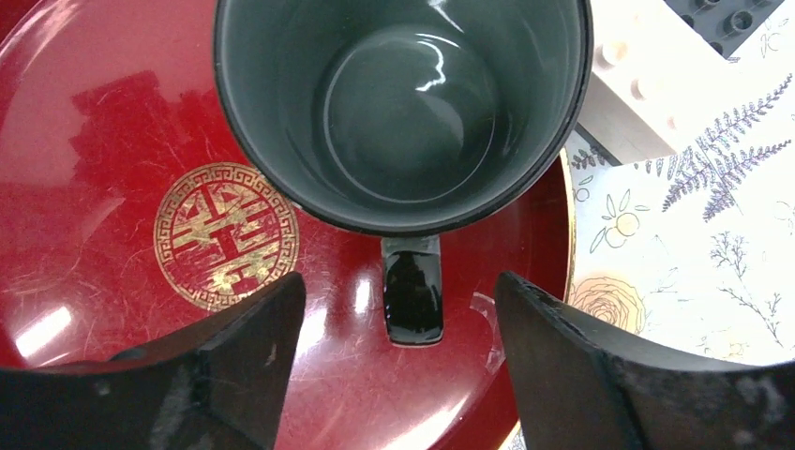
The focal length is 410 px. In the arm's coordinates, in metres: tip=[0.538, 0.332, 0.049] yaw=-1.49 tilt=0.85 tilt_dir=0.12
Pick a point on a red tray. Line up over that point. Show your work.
Red tray: pixel (150, 230)
Where the gripper would land: (399, 279)
Offset right in the picture ≈ -0.120 m
Offset up in the picture ≈ 0.018 m
Picture right, in the arm's axes = (cos(yaw), sin(yaw)) = (cos(-1.49), sin(-1.49)) = (0.081, -0.997)
Picture up, in the arm's axes = (-sin(yaw), cos(yaw)) = (0.997, 0.081)
Move = offset right × picture right + offset up × picture up = -0.120 × (0.081, -0.997) + 0.018 × (0.997, 0.081) = (0.008, 0.121) m
New position = tip + move = (0.538, 0.332) + (0.008, 0.121) = (0.546, 0.453) m
Length of the move = √(0.008² + 0.121²) = 0.121 m
Lined up before moving (within 0.02 m)? 0.121 ≥ 0.02, so no
